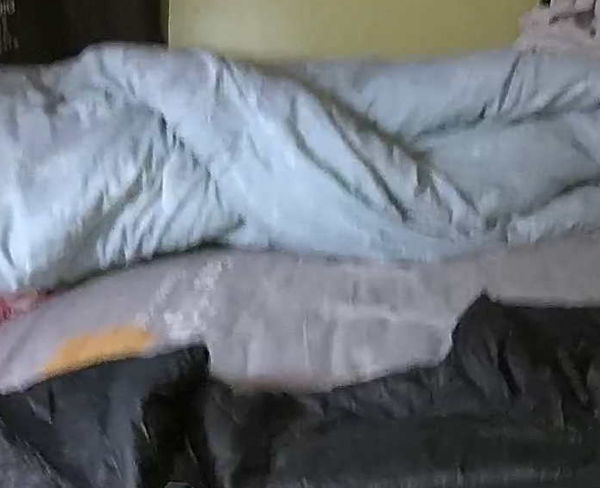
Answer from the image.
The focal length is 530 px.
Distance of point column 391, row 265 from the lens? ~61.5 centimeters
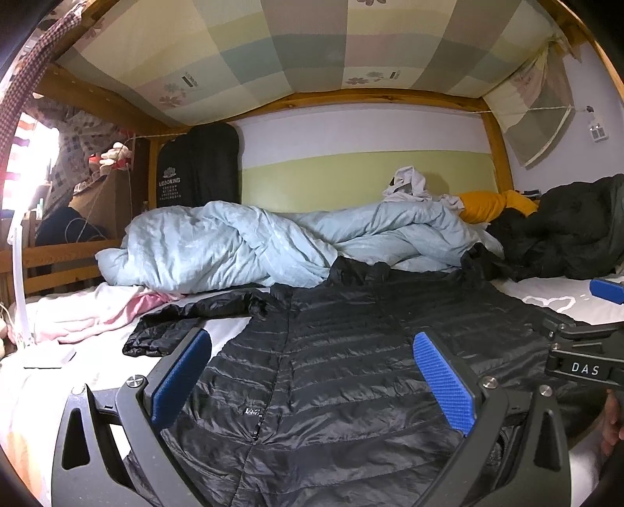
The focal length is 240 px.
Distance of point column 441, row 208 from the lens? ~72.0 centimeters
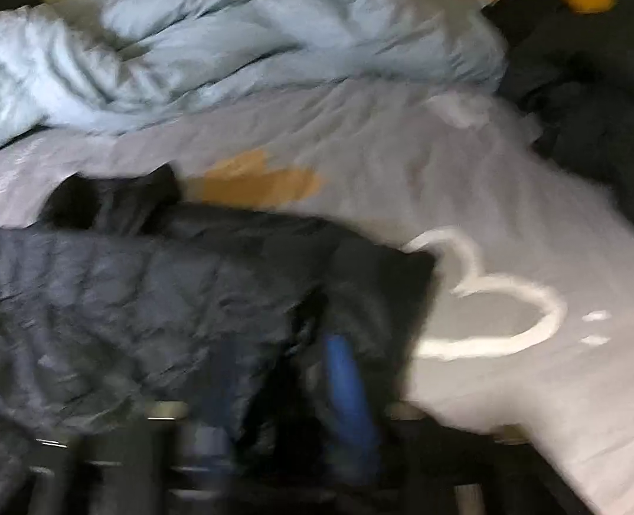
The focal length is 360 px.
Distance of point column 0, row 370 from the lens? ~16.7 centimeters
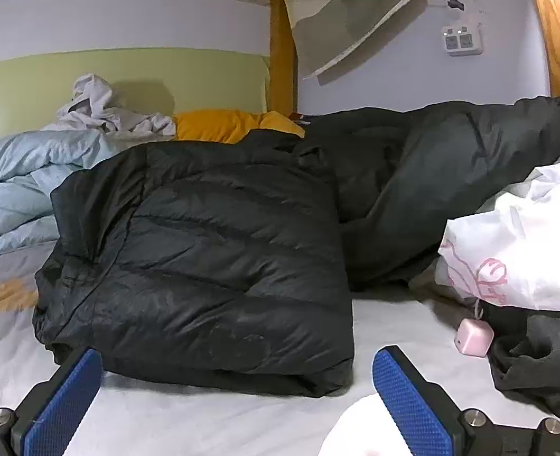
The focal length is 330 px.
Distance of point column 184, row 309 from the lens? ~20.4 centimeters
